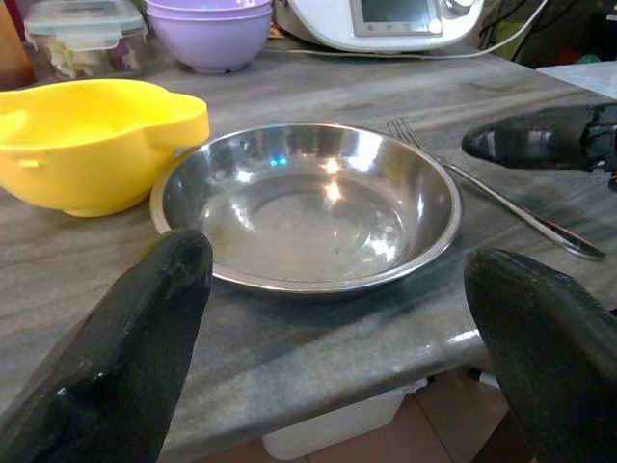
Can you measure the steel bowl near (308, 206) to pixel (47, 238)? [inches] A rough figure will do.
6 inches

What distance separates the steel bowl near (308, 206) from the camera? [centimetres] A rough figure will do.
24 centimetres

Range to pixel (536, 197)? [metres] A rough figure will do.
0.26 metres

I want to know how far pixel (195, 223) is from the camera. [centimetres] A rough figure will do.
21 centimetres

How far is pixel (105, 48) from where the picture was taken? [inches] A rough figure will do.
15 inches

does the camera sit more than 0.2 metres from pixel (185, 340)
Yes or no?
No

